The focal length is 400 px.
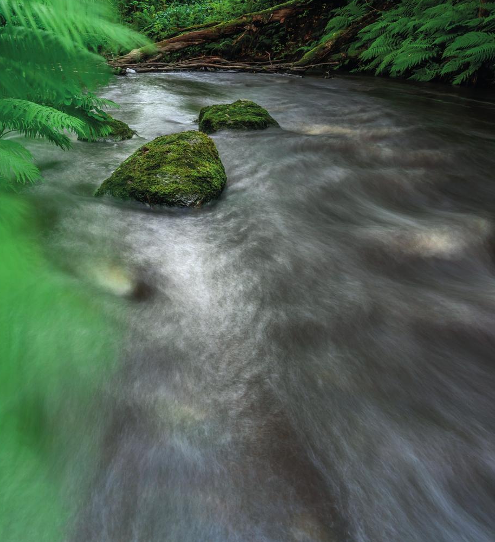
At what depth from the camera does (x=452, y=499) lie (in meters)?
1.42

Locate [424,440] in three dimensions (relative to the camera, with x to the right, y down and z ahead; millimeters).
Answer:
(702, 670, 1584)

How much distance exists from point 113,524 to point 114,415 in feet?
1.38

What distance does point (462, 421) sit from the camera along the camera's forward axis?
1.69 metres

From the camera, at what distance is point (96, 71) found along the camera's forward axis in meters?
1.71

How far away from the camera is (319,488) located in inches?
55.0

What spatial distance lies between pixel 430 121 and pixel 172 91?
216 inches

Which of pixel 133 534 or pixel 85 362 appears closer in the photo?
pixel 133 534

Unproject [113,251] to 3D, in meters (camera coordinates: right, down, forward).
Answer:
(-0.90, -0.13, 2.67)

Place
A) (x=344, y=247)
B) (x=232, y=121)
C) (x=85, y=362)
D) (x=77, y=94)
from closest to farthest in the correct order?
(x=85, y=362) < (x=77, y=94) < (x=344, y=247) < (x=232, y=121)

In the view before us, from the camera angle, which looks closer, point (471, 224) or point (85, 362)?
point (85, 362)

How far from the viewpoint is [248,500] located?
52.7 inches

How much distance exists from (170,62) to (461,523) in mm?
14868

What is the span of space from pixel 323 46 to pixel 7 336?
41.9ft

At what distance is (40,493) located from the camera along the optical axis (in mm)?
1253

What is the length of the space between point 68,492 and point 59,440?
197mm

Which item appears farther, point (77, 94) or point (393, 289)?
point (393, 289)

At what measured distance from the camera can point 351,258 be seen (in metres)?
2.91

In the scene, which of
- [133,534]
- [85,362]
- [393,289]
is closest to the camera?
[133,534]

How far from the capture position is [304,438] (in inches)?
62.1

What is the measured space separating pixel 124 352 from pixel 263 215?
1900 mm

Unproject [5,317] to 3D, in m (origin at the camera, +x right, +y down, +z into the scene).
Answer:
(-0.90, 0.17, 1.48)

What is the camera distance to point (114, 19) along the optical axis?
1479 millimetres
